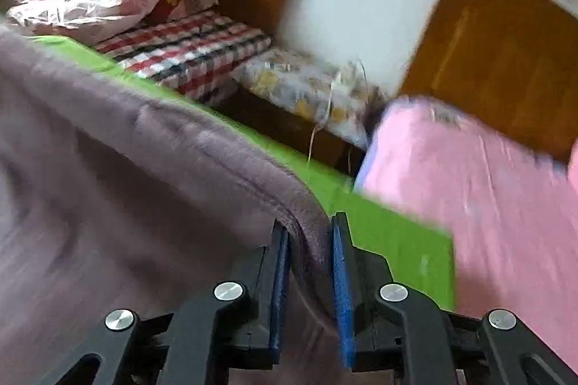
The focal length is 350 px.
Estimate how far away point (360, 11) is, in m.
1.465
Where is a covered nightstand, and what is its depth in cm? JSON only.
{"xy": [307, 86], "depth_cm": 127.0}
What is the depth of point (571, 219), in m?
0.855
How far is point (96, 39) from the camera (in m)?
0.963
